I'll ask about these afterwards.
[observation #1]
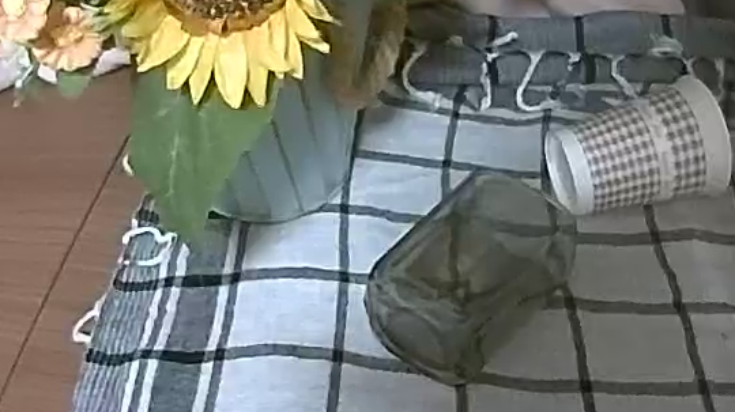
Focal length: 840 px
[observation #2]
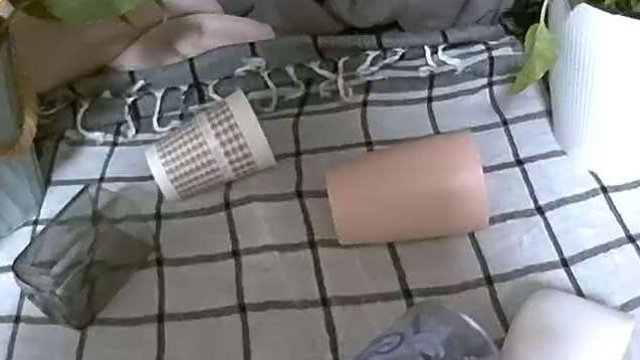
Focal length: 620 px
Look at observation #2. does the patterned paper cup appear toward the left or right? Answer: left
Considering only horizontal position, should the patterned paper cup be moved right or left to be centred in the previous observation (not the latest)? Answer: left
